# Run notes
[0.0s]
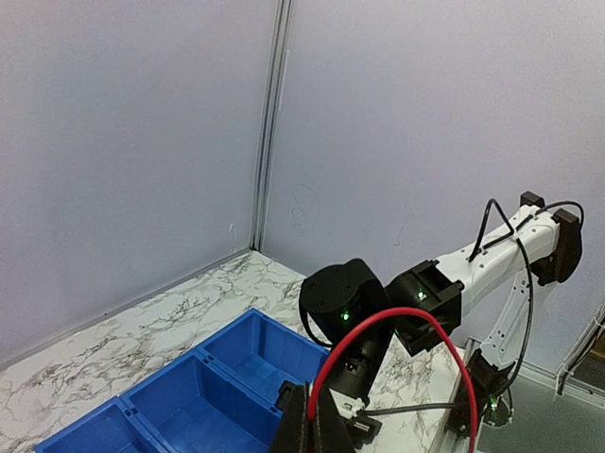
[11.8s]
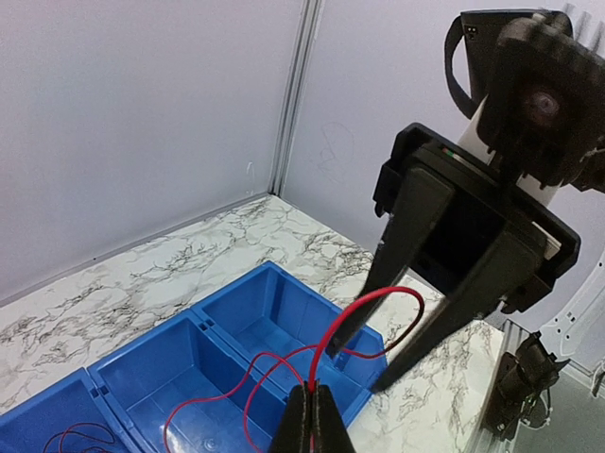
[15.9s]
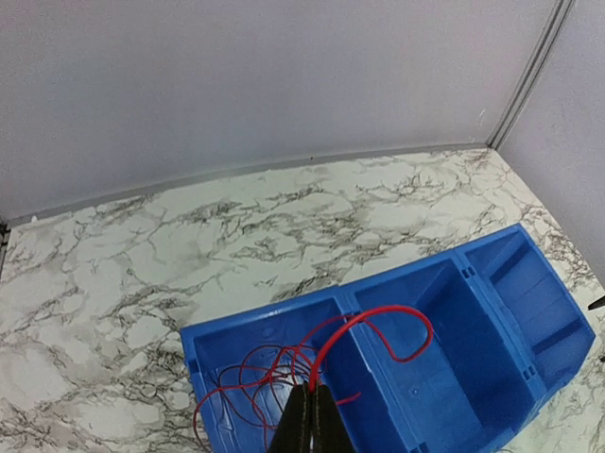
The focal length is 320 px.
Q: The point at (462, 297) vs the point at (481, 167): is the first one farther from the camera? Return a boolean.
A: False
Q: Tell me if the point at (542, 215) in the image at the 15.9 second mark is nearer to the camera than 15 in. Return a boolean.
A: False
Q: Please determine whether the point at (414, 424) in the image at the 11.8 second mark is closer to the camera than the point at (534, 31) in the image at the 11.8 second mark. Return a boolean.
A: False
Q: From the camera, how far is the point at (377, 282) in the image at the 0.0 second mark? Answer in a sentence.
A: The camera depth at the point at (377, 282) in the image at the 0.0 second mark is 10.8 in.
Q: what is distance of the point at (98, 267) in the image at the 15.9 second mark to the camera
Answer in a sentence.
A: The range from the camera to the point at (98, 267) in the image at the 15.9 second mark is 15.5 in.
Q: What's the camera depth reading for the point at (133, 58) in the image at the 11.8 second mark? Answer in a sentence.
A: The point at (133, 58) in the image at the 11.8 second mark is at a depth of 17.1 in.
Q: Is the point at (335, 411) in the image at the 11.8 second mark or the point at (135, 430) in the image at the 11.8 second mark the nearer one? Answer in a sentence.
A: Out of the point at (335, 411) in the image at the 11.8 second mark and the point at (135, 430) in the image at the 11.8 second mark, closest to the camera is the point at (335, 411) in the image at the 11.8 second mark.
